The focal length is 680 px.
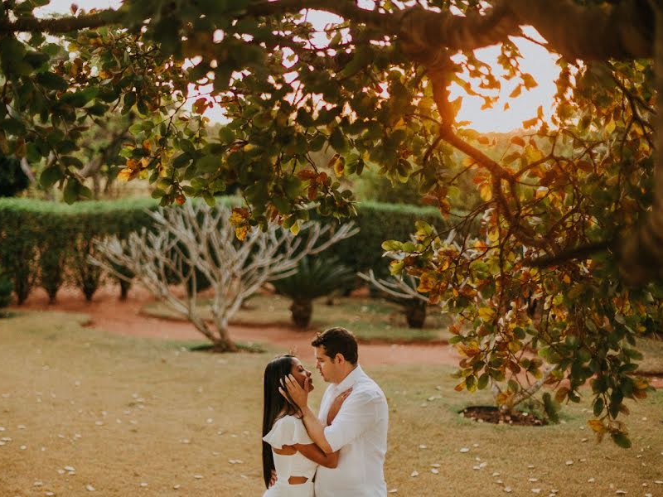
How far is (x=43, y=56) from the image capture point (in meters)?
2.47

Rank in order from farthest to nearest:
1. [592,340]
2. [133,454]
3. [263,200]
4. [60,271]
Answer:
[60,271], [133,454], [592,340], [263,200]

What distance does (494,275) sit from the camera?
4.20m

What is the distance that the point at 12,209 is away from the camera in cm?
1453

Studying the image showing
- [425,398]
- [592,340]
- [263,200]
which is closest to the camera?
[263,200]

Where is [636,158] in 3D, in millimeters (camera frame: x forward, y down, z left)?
(3211, -423, -1433)

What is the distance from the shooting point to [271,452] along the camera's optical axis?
3.60 metres

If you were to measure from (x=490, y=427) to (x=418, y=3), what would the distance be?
5765 millimetres

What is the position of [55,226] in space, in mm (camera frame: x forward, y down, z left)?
(15160, -494, 6214)

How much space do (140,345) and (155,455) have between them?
17.3 ft

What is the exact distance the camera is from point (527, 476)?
19.8ft

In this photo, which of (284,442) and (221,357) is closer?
(284,442)

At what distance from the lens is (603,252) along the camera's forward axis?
247cm

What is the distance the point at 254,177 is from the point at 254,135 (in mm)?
184

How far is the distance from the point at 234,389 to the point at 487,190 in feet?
18.2

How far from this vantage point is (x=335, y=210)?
3.87 meters

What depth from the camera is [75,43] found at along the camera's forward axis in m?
3.97

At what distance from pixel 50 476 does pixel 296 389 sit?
366cm

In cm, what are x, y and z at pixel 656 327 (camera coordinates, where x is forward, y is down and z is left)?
(370, 43, -176)

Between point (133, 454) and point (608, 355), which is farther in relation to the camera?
point (133, 454)

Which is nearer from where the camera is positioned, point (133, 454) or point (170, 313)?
point (133, 454)

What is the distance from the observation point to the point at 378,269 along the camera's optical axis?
1777cm

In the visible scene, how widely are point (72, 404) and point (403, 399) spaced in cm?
395
